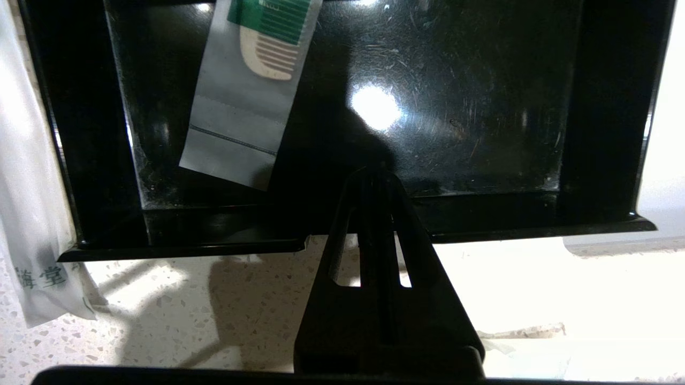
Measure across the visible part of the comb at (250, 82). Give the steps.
Physical span ≈ 4.3 cm
Edge pixels: (200, 68), (295, 96)
Apparent span = √((295 − 200)² + (96 − 68)²) = 99 px
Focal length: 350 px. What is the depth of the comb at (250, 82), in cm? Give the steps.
Distance from the camera = focal length × physical span / apparent span = 350 × 4.3 / 99 = 15.2 cm
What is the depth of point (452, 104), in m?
0.16
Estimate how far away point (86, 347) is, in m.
0.19
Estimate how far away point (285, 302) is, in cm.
18.8
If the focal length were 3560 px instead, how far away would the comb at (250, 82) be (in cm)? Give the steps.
Distance from the camera = focal length × physical span / apparent span = 3560 × 4.3 / 99 = 154.6 cm
